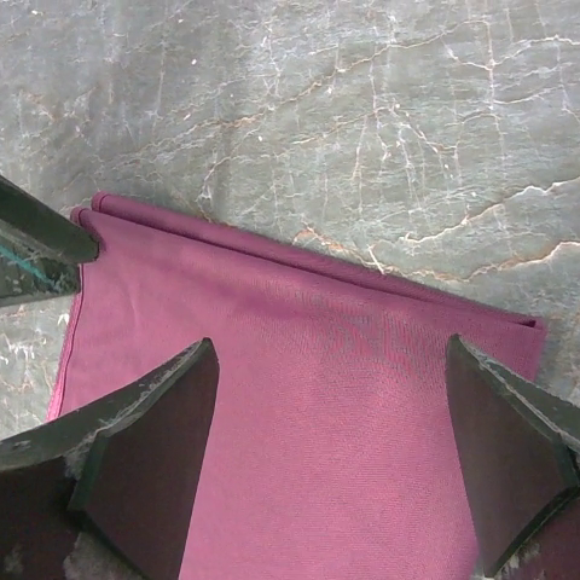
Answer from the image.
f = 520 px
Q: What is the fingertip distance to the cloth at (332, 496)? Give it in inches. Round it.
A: 4 inches
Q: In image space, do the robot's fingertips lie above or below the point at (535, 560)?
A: above
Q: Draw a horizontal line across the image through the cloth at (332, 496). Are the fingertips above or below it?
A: above
